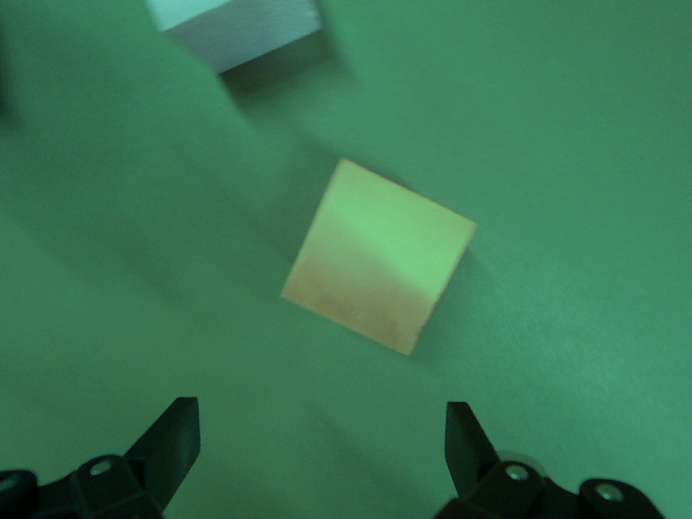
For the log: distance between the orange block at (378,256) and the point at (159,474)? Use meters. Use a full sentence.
Between the orange block at (378,256) and the point at (159,474), the distance is 0.105 meters.
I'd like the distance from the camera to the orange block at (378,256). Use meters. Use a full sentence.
The orange block at (378,256) has a depth from the camera of 0.169 meters.
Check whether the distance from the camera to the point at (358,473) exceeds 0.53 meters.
No
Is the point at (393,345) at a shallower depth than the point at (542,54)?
Yes
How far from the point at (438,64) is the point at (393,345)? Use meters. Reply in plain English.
Straight-line distance, the point at (393,345) to the point at (438,64): 0.143 meters.
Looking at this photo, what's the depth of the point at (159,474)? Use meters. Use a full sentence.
The z-distance from the camera to the point at (159,474) is 0.120 meters.
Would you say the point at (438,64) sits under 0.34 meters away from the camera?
Yes
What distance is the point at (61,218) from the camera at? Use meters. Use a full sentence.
The picture puts the point at (61,218) at a depth of 0.236 meters.
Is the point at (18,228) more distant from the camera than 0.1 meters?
Yes
